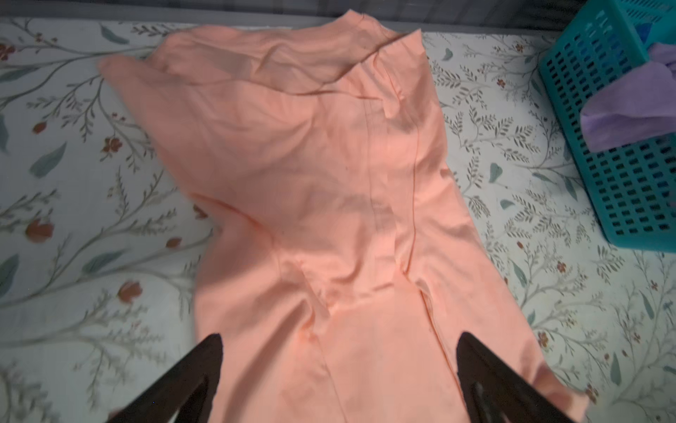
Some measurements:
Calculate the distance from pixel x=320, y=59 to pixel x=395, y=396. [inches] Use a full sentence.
The direct distance between pixel x=320, y=59 and pixel x=395, y=396 works out to 13.0 in.

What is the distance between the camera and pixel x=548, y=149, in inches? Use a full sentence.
From the viewpoint of this photo, pixel x=548, y=149 is 13.3 in away.

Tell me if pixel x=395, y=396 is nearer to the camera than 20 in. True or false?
true

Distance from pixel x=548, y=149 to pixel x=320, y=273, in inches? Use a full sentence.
The estimated distance from pixel x=548, y=149 to pixel x=320, y=273 is 14.4 in.

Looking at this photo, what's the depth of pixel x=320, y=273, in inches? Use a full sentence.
The estimated depth of pixel x=320, y=273 from the camera is 8.1 in.

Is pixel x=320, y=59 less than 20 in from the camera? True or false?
true

